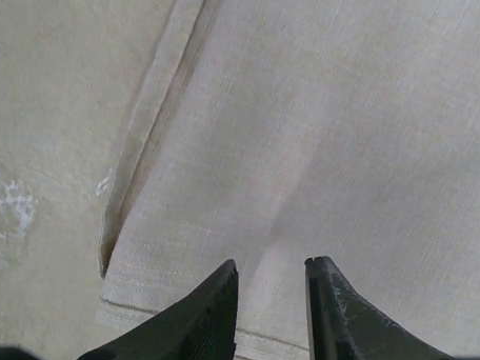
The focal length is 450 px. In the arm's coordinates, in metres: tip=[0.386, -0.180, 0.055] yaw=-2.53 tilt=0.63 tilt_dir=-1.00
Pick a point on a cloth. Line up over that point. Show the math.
Cloth: at (436, 108)
Where the gripper would land: (280, 229)
Gap right in the image ≈ 0.062 m
Gap up in the image ≈ 0.050 m
Image right, in the arm's axes = (cos(yaw), sin(yaw)) = (cos(-2.53), sin(-2.53)) = (-0.819, -0.574)
Image up, in the arm's axes = (-sin(yaw), cos(yaw)) = (0.574, -0.819)
Move = gap right × image right + gap up × image up = 0.062 × (-0.819, -0.574) + 0.050 × (0.574, -0.819) = (-0.022, -0.077) m
New position = tip + move = (0.386, -0.180) + (-0.022, -0.077) = (0.364, -0.257) m
Distance to move = √((-0.022)² + (-0.077)²) = 0.080 m
Lined up already (within 0.02 m)? 0.080 ≥ 0.02, so no
